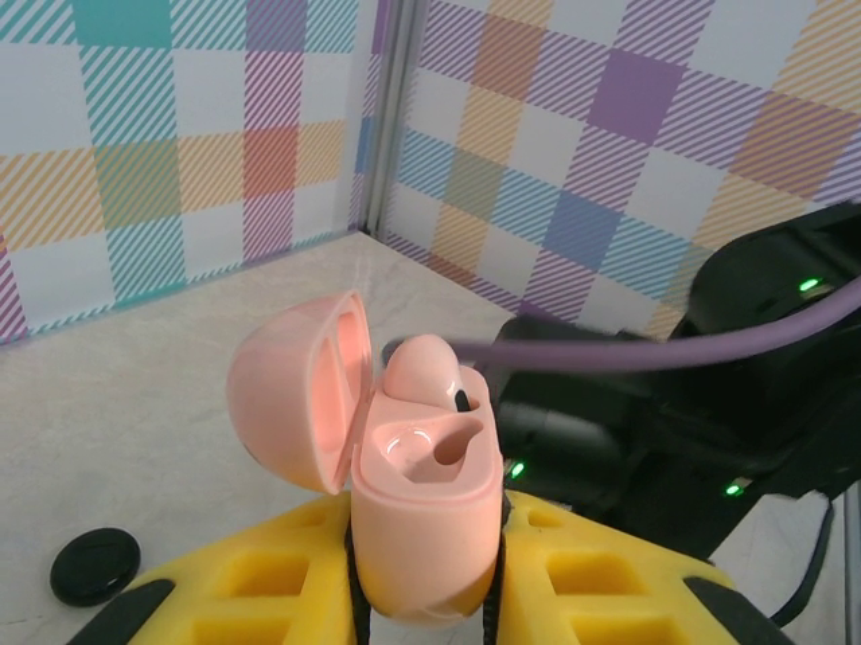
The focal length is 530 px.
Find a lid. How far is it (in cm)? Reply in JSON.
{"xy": [300, 375], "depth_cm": 6.8}
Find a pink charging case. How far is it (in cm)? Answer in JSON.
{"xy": [312, 415], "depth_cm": 6.9}
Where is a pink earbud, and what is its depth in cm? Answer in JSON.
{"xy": [423, 372], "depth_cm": 8.6}
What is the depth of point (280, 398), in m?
0.068
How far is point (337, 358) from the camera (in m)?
0.082
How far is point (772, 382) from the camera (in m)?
0.165
